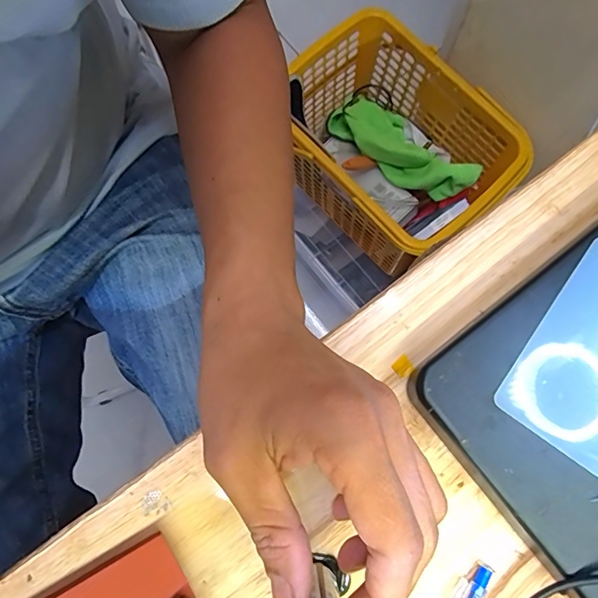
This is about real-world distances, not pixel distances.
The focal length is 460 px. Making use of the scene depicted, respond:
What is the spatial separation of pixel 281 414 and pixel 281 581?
63mm

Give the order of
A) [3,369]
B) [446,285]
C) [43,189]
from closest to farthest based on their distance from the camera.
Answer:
[446,285]
[43,189]
[3,369]

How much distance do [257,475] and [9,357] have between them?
36.2 centimetres

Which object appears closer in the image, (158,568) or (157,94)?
(158,568)

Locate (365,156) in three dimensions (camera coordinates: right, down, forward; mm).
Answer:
(112, -234, 793)

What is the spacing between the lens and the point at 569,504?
199 millimetres

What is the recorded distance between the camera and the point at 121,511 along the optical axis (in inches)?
8.65

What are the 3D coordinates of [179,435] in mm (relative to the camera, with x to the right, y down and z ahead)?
(-93, 109, 351)

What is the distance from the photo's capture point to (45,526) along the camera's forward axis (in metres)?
0.390

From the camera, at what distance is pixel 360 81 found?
2.747 feet

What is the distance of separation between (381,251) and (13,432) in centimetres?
57.8

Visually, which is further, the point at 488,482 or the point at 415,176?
the point at 415,176

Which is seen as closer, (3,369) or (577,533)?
(577,533)

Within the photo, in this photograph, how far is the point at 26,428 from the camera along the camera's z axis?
1.362 feet

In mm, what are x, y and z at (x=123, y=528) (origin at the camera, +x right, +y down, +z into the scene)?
(-87, 114, 218)

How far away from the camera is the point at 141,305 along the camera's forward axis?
1.236ft

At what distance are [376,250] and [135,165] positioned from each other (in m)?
0.471

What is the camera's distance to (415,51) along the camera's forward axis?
72.2cm

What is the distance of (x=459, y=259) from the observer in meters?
0.254

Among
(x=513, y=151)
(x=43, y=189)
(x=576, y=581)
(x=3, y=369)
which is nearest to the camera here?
(x=576, y=581)

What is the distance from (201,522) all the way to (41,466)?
0.897 feet

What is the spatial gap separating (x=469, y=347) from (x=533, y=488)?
0.234 feet

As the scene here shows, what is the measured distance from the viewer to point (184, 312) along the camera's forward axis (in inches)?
14.12
